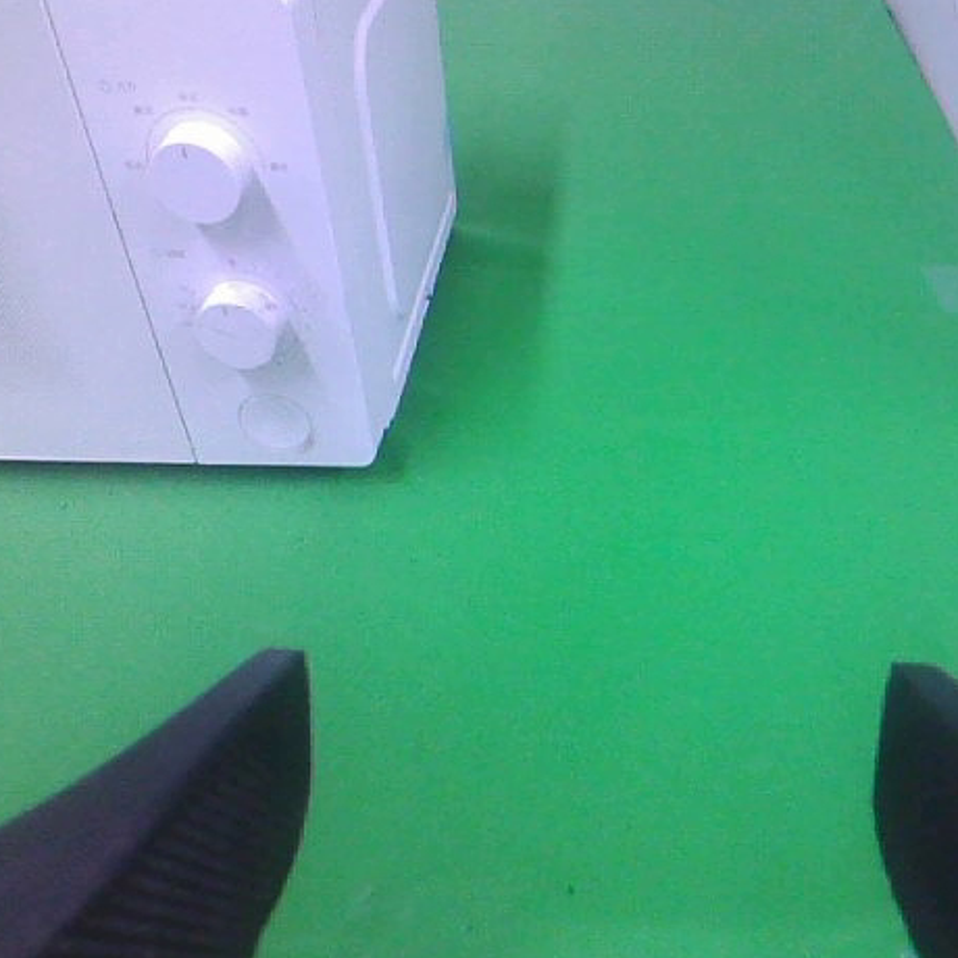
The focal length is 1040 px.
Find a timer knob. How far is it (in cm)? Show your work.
Location: (198, 171)
Opposite edges: (177, 216), (221, 128)
Size in the image = √((221 − 177)² + (216 − 128)²) = 98 px
Physical size ≈ 4.0 cm
Distance from the camera = focal length × physical size / size in the image = 1040 × 4.0 / 98 = 42.4 cm
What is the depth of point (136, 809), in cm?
8.2
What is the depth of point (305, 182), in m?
0.436
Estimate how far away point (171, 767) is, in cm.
8.9
